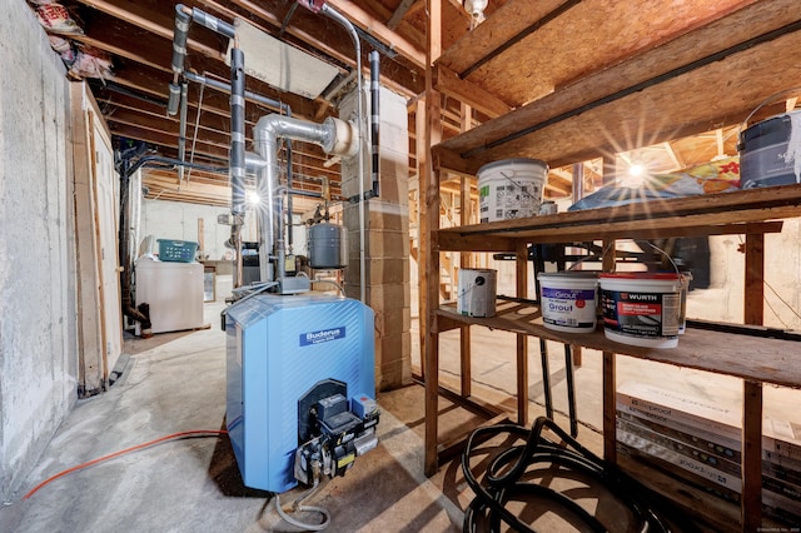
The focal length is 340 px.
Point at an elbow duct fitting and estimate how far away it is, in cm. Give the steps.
Position in the image: (268, 172)
Endpoints: (262, 279), (311, 123)
Span in pixels = sqrt((311 - 262)^2 + (279 - 123)^2) = 164 px
True span ≈ 99.5 cm
Depth = focal length * true span / span in pixels = 340 * 99.5 / 164 = 206.3 cm
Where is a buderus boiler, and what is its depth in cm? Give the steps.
Position in the image: (298, 387)
Endpoints: (293, 487), (306, 294)
Span in pixels = sqrt((306 - 293)^2 + (487 - 294)^2) = 193 px
True span ≈ 83.5 cm
Depth = focal length * true span / span in pixels = 340 * 83.5 / 193 = 147.1 cm
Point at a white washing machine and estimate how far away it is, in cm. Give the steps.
Position in the image: (170, 293)
Endpoints: (145, 257), (194, 328)
Span in pixels = sqrt((194 - 145)^2 + (328 - 257)^2) = 86 px
True span ≈ 103.1 cm
Depth = focal length * true span / span in pixels = 340 * 103.1 / 86 = 407.6 cm
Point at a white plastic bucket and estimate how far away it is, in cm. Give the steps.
Position in the image: (641, 308)
Endpoints: (601, 290), (680, 324)
Span in pixels = sqrt((680 - 601)^2 + (324 - 290)^2) = 86 px
True span ≈ 27.6 cm
Depth = focal length * true span / span in pixels = 340 * 27.6 / 86 = 109.1 cm
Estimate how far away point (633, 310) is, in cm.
111.2
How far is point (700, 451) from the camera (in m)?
1.46
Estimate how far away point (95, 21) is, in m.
2.24
